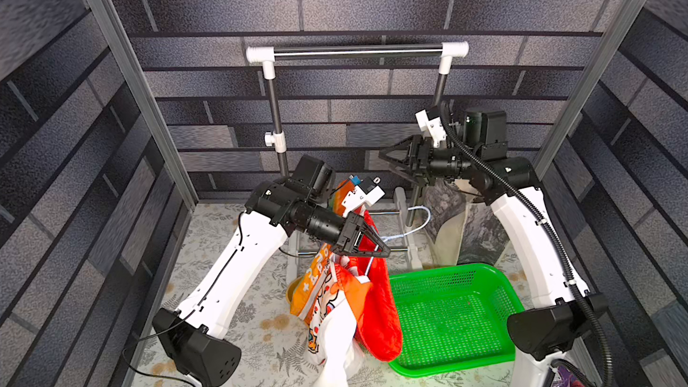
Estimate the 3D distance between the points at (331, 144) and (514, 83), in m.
0.549
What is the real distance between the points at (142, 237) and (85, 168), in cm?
27.1
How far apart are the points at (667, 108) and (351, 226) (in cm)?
71.2
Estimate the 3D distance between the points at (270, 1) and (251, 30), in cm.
8.2
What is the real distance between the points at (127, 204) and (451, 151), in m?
0.810
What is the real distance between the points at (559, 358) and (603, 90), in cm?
73.9
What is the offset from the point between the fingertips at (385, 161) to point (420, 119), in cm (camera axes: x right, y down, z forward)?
6.5, -7.5, -3.1
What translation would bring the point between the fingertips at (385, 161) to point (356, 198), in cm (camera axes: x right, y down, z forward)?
-6.3, 8.6, -8.3
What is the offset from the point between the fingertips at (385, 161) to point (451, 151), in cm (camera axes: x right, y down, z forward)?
11.3, -0.3, -7.6
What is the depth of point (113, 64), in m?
0.848
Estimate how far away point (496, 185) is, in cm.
54.0
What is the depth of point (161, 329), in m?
0.452
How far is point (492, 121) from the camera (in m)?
0.558
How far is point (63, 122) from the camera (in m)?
0.682
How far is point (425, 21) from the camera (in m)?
0.839
